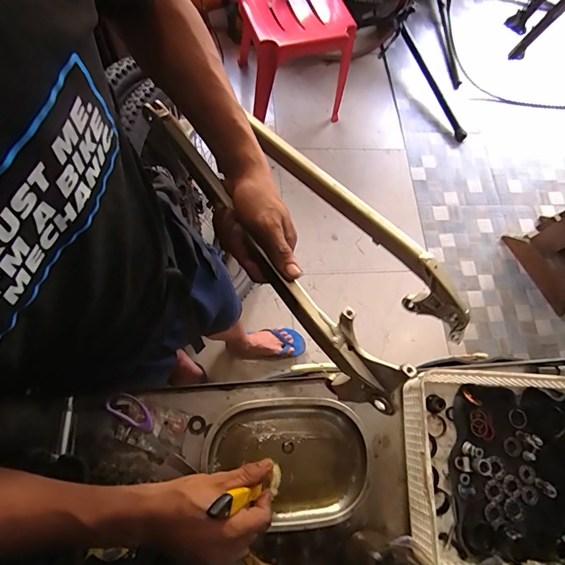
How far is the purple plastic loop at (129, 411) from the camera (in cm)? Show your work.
Edge pixels: (107, 400), (154, 428)
Actual size ~ 7.3 cm
Size in the image = sqrt((154 - 107)**2 + (428 - 400)**2) = 55 px
Focal length ~ 390 px
Distance from the camera = focal length * actual size / size in the image = 390 * 7.3 / 55 = 51.8 cm
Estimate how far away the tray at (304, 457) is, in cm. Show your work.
Edge pixels: (200, 464), (367, 464)
Actual size ~ 22.6 cm
Size in the image = 367 - 200 = 167 px
Distance from the camera = focal length * actual size / size in the image = 390 * 22.6 / 167 = 52.8 cm
